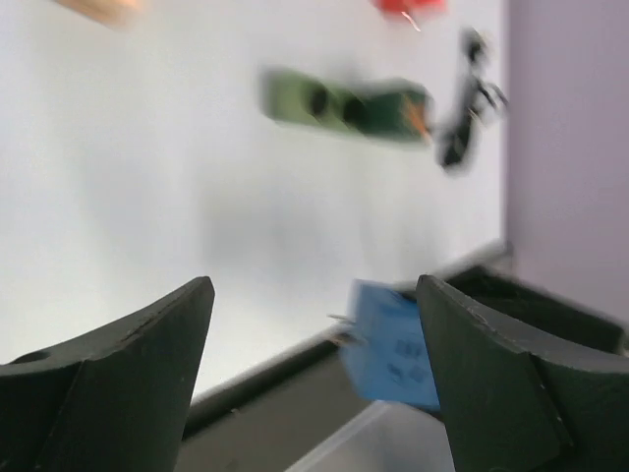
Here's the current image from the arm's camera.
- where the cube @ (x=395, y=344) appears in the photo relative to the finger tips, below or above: Below
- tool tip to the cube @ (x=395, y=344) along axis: 9 millimetres
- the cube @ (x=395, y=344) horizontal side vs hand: Right
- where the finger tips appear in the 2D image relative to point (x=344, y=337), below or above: Above
